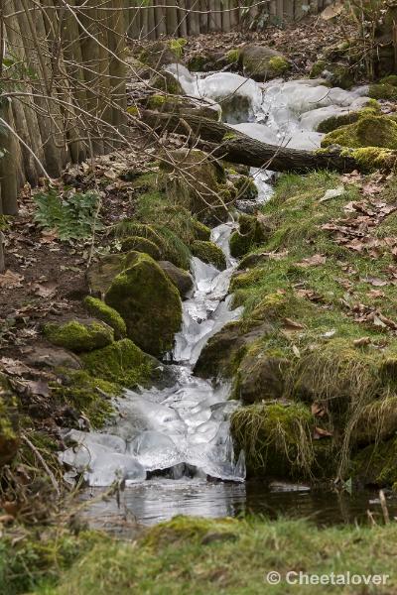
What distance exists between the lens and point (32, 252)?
9969 millimetres

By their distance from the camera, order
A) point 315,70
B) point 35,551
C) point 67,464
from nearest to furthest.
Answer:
point 35,551, point 67,464, point 315,70

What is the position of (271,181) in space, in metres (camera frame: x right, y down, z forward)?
(1.03, -1.63, 13.68)

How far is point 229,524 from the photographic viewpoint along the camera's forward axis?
4309mm

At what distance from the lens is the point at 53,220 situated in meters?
10.5

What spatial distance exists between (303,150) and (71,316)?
17.0ft

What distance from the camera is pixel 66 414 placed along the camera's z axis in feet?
24.0

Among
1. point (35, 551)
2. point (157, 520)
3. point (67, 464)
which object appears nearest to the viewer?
point (35, 551)

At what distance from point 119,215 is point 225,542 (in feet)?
24.3

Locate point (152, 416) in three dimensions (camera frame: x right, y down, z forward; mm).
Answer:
(-374, 969, 7844)

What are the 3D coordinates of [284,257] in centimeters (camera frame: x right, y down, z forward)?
(88, -41, 996)

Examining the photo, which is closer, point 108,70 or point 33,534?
point 33,534

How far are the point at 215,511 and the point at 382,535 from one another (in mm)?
1898

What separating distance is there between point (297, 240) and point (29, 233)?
2.85 meters

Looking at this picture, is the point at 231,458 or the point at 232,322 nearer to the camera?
the point at 231,458

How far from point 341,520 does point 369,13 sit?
13.8m

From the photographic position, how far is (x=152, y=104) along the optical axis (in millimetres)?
15141

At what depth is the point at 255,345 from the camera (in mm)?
7898

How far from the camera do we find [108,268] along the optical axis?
9602 millimetres

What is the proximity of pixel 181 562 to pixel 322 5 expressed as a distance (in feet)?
71.5

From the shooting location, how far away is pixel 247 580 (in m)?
3.64

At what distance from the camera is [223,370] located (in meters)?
8.36

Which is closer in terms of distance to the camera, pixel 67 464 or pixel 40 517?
pixel 40 517
